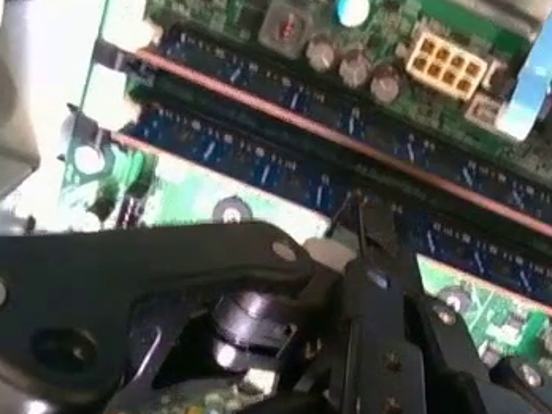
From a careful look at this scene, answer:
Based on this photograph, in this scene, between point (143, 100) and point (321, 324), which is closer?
point (321, 324)

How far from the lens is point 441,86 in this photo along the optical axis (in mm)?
155

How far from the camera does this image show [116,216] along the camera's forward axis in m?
0.19

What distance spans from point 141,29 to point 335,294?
7.9cm

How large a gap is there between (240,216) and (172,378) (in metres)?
0.10

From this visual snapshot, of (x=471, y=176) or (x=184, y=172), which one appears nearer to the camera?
(x=471, y=176)

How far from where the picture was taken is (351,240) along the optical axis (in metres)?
0.14

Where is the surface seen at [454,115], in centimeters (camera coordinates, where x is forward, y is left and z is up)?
(16.8, -4.8, 2.5)

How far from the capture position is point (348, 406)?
7.6 centimetres

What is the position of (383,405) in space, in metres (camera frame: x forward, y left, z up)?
(0.079, -0.014, -0.026)

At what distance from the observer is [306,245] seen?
0.13 m

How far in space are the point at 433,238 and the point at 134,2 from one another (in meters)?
0.10

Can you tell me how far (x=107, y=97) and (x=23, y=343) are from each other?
108mm

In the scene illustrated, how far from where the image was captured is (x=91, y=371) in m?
0.07

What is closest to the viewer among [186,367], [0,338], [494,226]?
[0,338]

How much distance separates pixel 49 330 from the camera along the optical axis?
0.236 ft

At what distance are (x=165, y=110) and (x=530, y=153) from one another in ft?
0.33

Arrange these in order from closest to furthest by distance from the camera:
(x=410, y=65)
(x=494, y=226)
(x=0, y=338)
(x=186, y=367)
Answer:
1. (x=0, y=338)
2. (x=186, y=367)
3. (x=410, y=65)
4. (x=494, y=226)

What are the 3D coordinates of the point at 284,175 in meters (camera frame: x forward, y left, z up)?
(0.164, -0.003, 0.008)

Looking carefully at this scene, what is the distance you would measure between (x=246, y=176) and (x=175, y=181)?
37 mm

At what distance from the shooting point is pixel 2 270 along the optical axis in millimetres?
78

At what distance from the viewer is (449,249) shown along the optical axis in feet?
0.54

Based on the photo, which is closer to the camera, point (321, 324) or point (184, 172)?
point (321, 324)
